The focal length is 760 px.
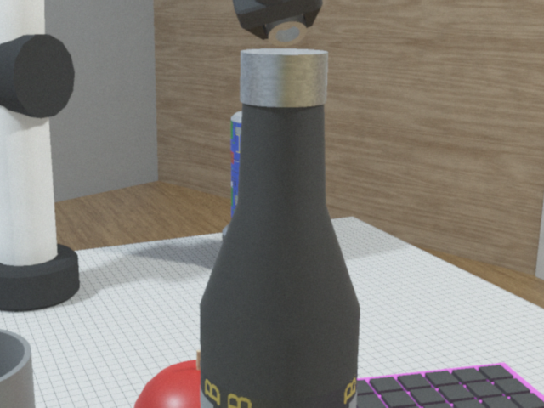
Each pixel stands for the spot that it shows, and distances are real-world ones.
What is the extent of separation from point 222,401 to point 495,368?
28.4 centimetres

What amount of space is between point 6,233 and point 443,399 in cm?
36.8

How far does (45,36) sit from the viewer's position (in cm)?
58.4

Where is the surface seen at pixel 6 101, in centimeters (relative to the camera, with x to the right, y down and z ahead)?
(-20.4, -7.9, 57.9)

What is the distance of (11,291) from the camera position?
0.609m

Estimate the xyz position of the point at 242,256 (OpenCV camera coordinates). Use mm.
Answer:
(-10, 18, 263)

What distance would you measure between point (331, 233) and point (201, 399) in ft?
0.265

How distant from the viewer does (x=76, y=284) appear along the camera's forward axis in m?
0.649

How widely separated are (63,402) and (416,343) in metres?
0.259

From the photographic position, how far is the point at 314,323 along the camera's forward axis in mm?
259

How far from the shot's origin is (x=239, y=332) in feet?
0.852

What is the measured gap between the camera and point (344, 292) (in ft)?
0.885

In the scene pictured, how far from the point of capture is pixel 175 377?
38.1cm

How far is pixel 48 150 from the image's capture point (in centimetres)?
62.2

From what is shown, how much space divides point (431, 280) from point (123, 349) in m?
0.298

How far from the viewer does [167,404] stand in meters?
0.369

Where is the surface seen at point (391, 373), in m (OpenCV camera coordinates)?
(0.082, 0.117, 0.526)

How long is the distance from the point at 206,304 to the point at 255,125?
6.7 cm
